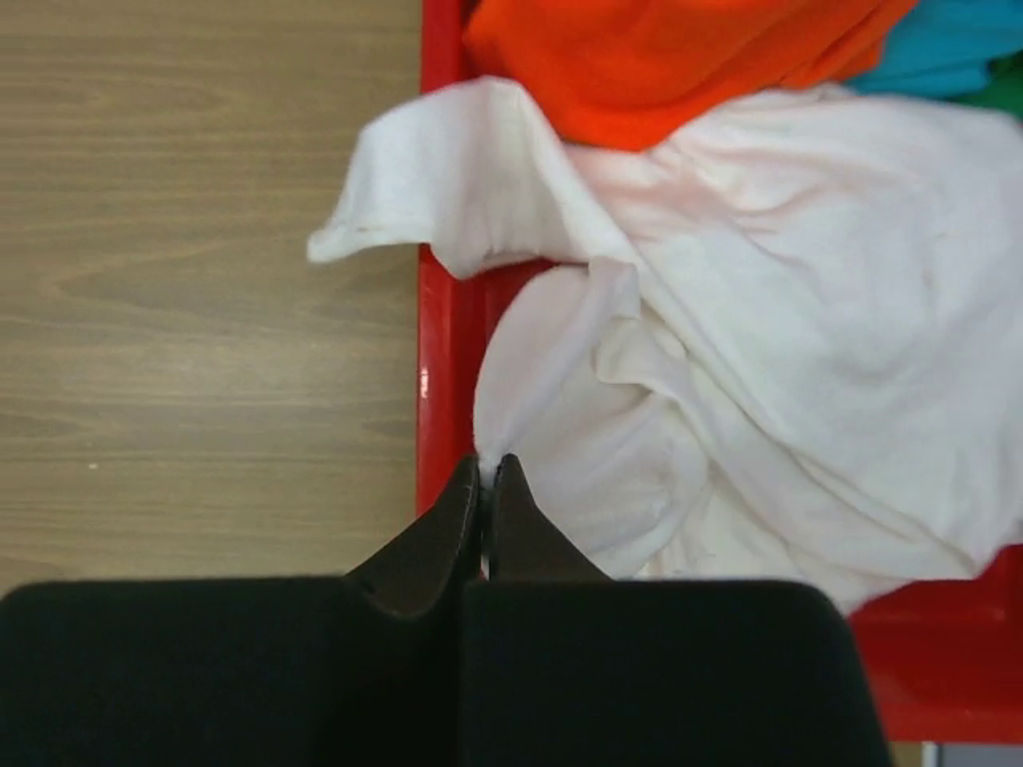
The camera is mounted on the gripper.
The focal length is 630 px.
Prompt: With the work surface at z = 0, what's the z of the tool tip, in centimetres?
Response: 16.2

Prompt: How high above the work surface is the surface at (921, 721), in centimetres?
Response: 7.5

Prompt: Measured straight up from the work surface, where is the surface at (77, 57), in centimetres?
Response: 0.0

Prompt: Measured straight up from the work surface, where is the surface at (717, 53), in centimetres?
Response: 7.3

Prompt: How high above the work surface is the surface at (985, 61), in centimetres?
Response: 5.4

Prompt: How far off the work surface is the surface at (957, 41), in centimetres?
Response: 6.0

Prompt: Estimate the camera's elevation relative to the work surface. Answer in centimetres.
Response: 31.1

